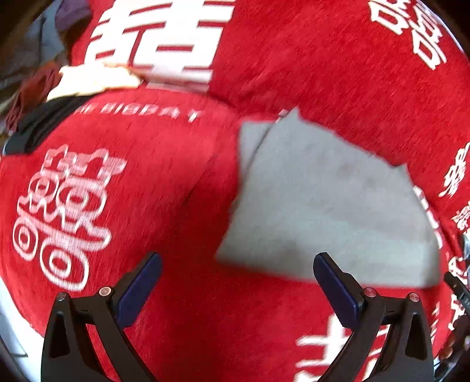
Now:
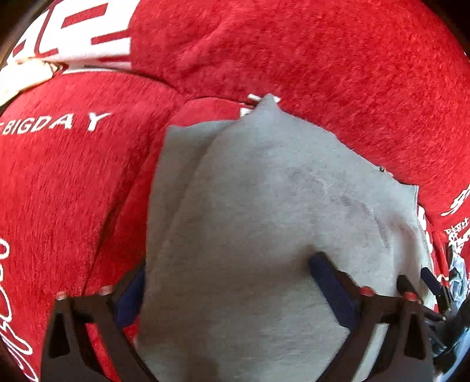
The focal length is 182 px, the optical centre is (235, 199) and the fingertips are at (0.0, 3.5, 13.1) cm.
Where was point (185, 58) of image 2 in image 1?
[243, 88]
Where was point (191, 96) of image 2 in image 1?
[244, 112]
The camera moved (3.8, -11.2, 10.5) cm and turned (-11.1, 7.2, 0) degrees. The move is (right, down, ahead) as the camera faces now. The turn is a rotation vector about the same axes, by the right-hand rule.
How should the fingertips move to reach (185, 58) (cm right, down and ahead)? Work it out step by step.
In image 1: (243, 88)
Lens distortion: too large to triangulate
Depth ≈ 15.2 cm
Right of the camera ≈ -5.6 cm
Down from the camera ≈ -15.9 cm
From the fingertips = (right, down, depth) - fingertips = (-5.6, -15.9, 15.2) - (0.0, 3.5, 13.1) = (-5.6, -19.4, 2.1) cm
Is that point where the fingertips would close? no
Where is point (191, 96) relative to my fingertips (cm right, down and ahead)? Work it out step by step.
In image 1: (244, 112)
Lens distortion: too large to triangulate
Depth ≈ 20.6 cm
Right of the camera ≈ -5.8 cm
Down from the camera ≈ -13.7 cm
From the fingertips = (right, down, depth) - fingertips = (-5.8, -13.7, 20.6) - (0.0, 3.5, 13.1) = (-5.8, -17.2, 7.5) cm
Is that point where the fingertips would close? no
